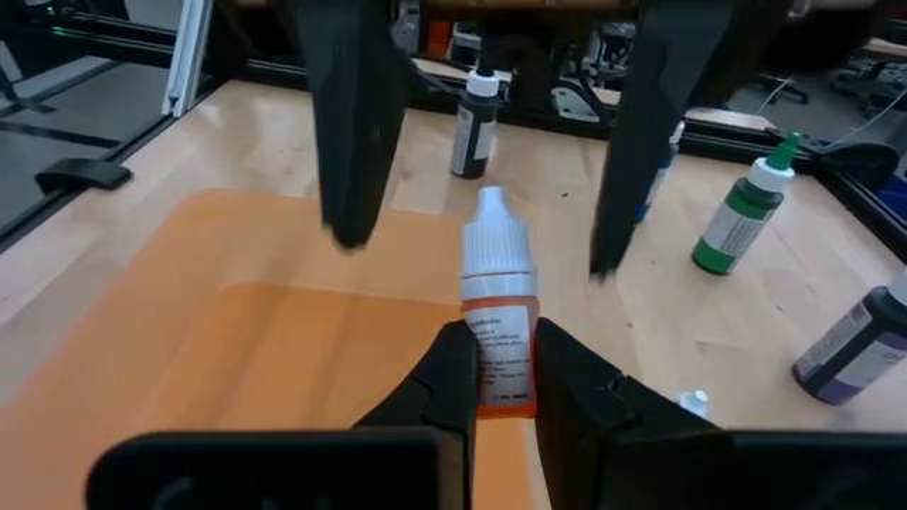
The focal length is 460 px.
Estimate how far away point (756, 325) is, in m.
0.337
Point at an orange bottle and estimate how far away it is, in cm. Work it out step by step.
Location: (499, 285)
Edges: (499, 187), (499, 417)
Apparent size = 417 − 187 = 230 px
Actual size ≈ 5.0 cm
Distance = focal length × actual size ÷ apparent size = 460 × 5.0 ÷ 230 = 10.0 cm
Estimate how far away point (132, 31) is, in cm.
54.4
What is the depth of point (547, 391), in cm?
8.3
